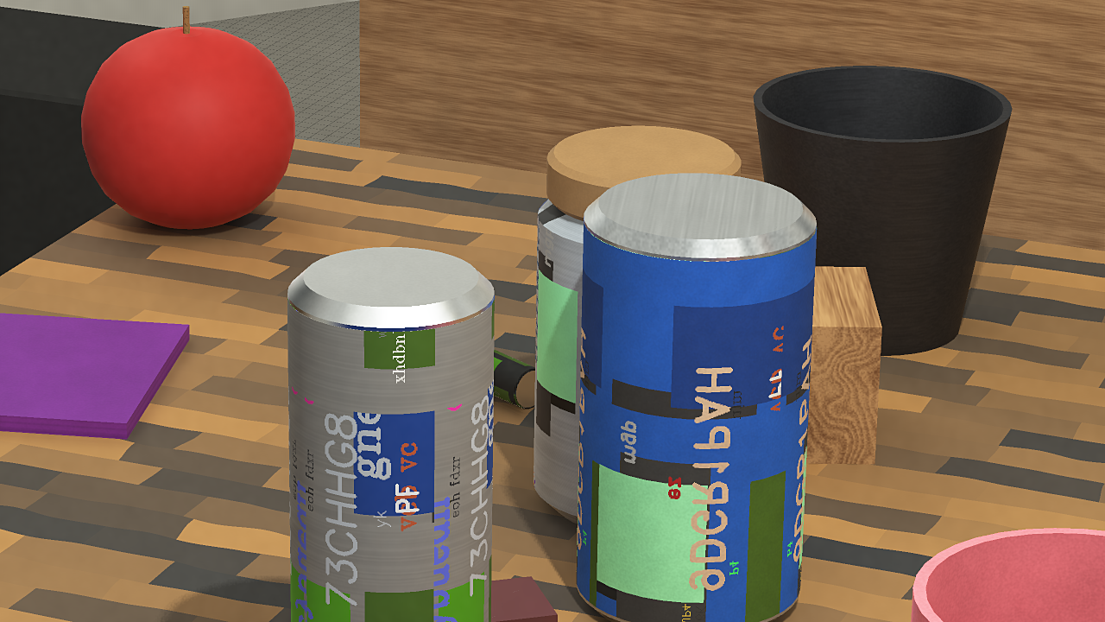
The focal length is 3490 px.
the depth at the cup near (890,184) (inches)? A rough figure will do.
=> That's 47 in.
I'd like the distance from the camera to the point at (1001,536). I need it in inches. A rough figure will do.
=> Close to 33 in.
How far into the scene is the can near (694,399), counting from the camera (inches)? A rough figure will do.
=> 38 in.
Estimate the true distance between the can near (694,399) and the point at (356,320). I need it in inches. A rough figure will do.
=> I get 5 in.
